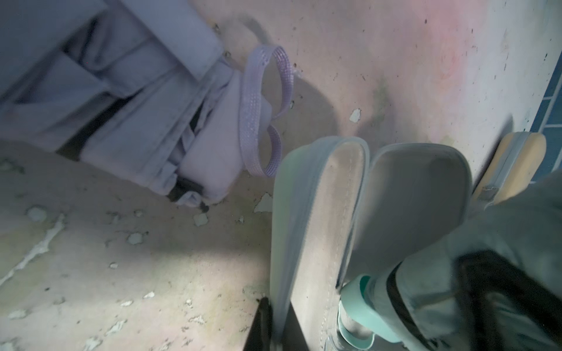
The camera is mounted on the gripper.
What's the depth to the point at (337, 305)?
Answer:
5.8 inches.
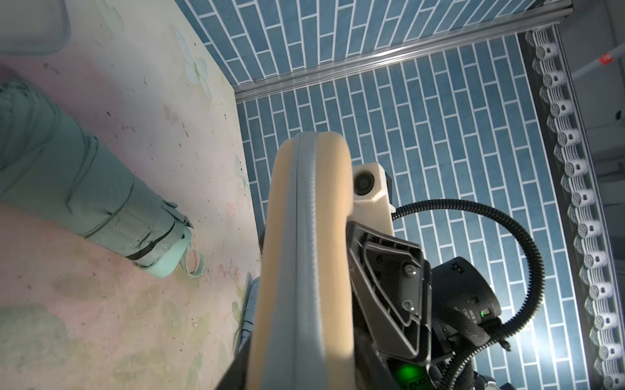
What's the depth to the point at (431, 28)?
Answer:
22.9 inches.
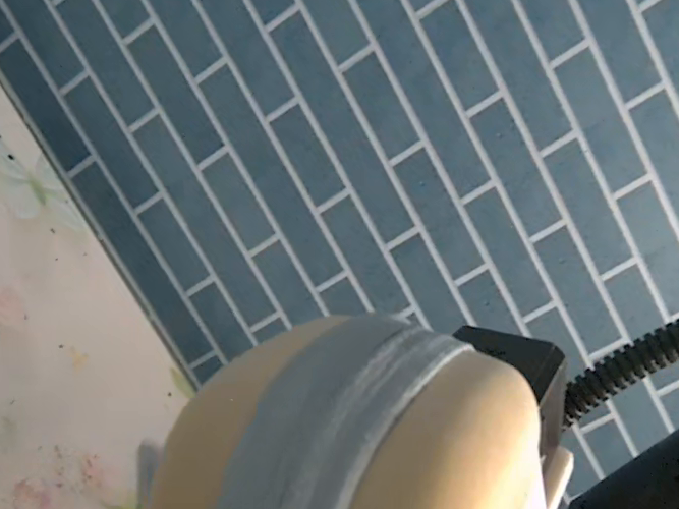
What's the depth to the point at (632, 108)?
Answer:
23.8 inches.
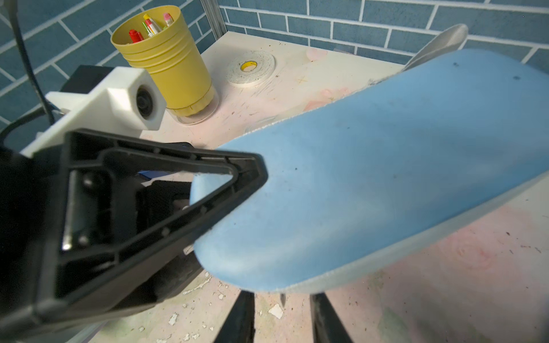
What's the depth to the sleeve near (371, 178)?
Answer:
3.6 inches.
